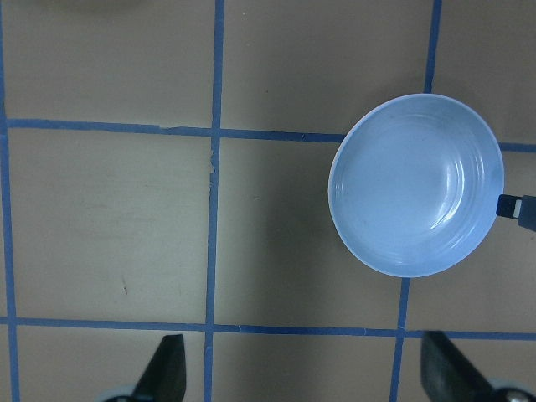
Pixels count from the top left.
the light blue plate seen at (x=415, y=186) side-to-side offset relative to the gripper (centimetres; count right as positive): +15.7
the light blue plate along-axis offset from the fingertips (centimetres): 30.8
